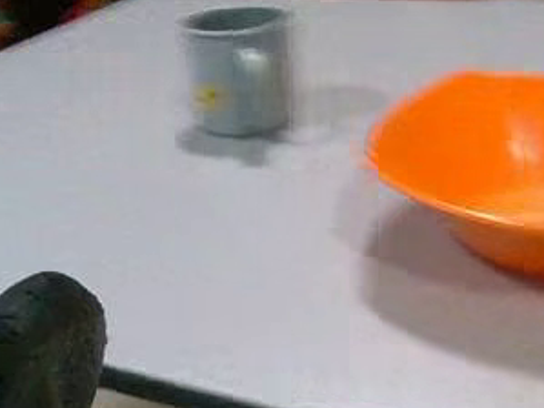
To grasp the mug, what opening width is needed?
A. 16.2 centimeters B. 7.9 centimeters

B

the depth at the mug?
A. 55.0 centimeters B. 79.6 centimeters

A

